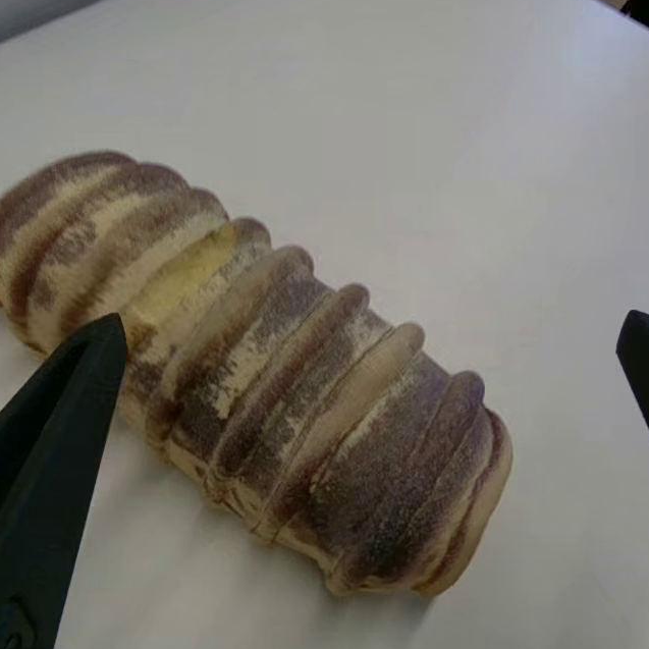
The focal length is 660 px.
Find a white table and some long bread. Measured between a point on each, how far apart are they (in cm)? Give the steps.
White table: at (587, 168), depth ≈ 29.7 cm
Long bread: at (240, 382), depth ≈ 15.2 cm
Offset in the image plane ≈ 16.5 cm
Depth offset = 29.7 - 15.2 = 14.5 cm
Straight-line distance = √(offset in the image plane² + depth offset²) = √(16.5² + 14.5²) = 22.0 cm
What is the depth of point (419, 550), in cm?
14.9
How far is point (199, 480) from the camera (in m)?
0.161
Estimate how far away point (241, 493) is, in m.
0.153
